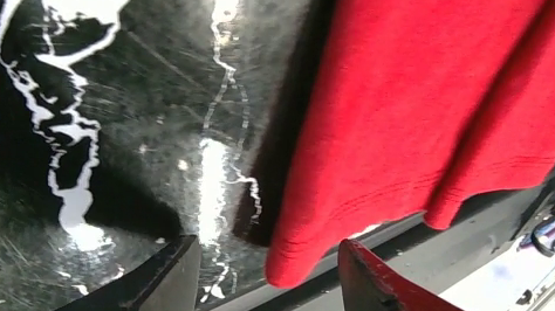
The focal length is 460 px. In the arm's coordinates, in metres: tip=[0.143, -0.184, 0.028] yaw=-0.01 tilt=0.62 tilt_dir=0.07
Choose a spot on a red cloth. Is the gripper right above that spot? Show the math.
Red cloth: at (485, 22)
Spot straight below the gripper: (237, 212)
Offset right in the picture ≈ 0.105 m
Offset up in the picture ≈ 0.044 m
Picture right, in the arm's axes = (cos(yaw), sin(yaw)) = (cos(-0.01), sin(-0.01)) = (1.000, -0.010)
Picture up, in the arm's axes = (-sin(yaw), cos(yaw)) = (0.010, 1.000)
Move = offset right × picture right + offset up × picture up = 0.105 × (1.000, -0.010) + 0.044 × (0.010, 1.000) = (0.105, 0.043) m
Target = tip + move = (0.143, -0.184) + (0.105, 0.043) = (0.248, -0.141) m
Distance to move = √(0.105² + 0.043²) = 0.113 m
Lined up (within 0.02 m)? 0.113 ≥ 0.02, so no
